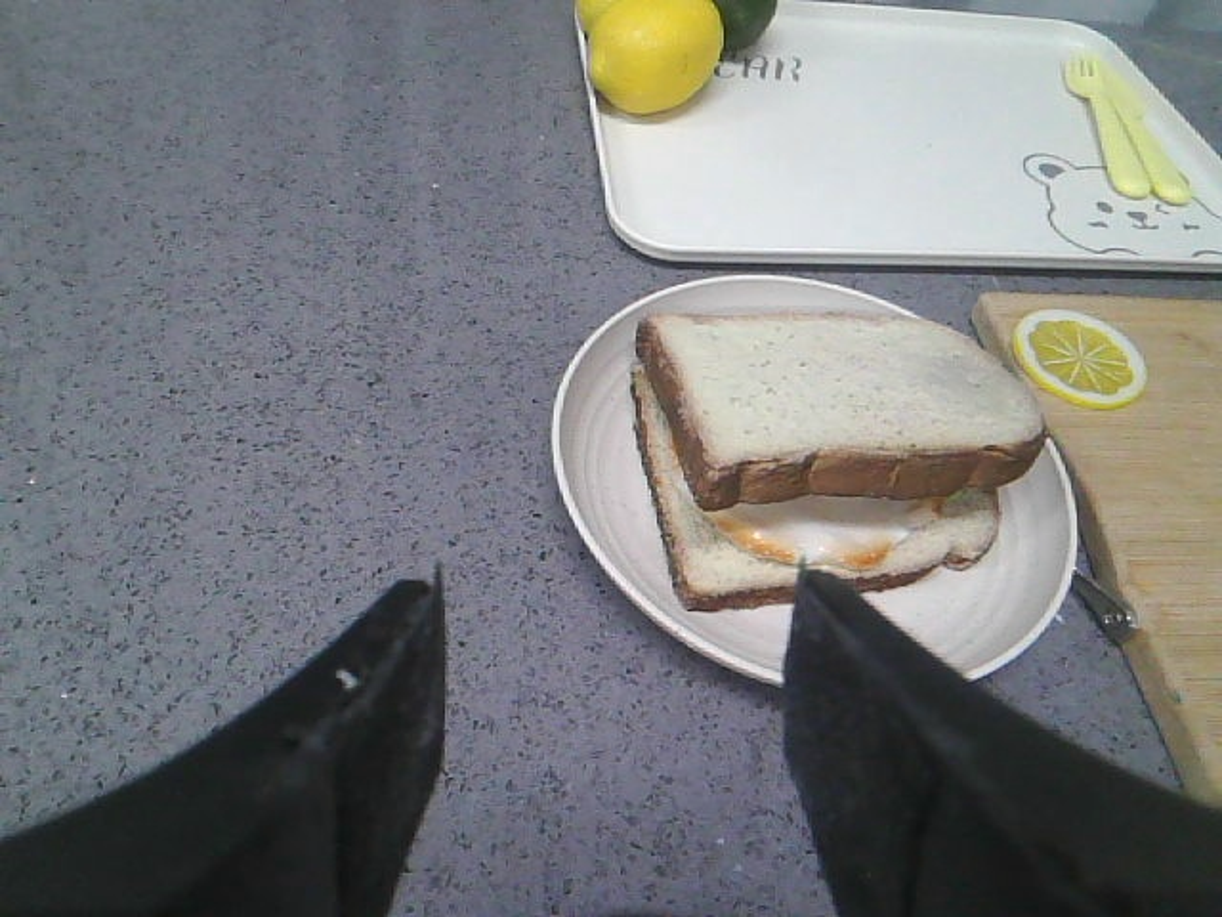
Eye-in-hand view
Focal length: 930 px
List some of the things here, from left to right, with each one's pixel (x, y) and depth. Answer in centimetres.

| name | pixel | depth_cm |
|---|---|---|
| yellow lemon | [646, 56] | 50.0 |
| white tray | [848, 134] | 55.2 |
| sandwich | [871, 451] | 31.1 |
| white plate | [984, 616] | 33.8 |
| lemon slice | [1079, 358] | 42.5 |
| metal utensil | [1083, 77] | 61.6 |
| metal utensil | [1117, 619] | 34.4 |
| wooden cutting board | [1146, 472] | 39.3 |
| yellow knife | [1169, 184] | 54.8 |

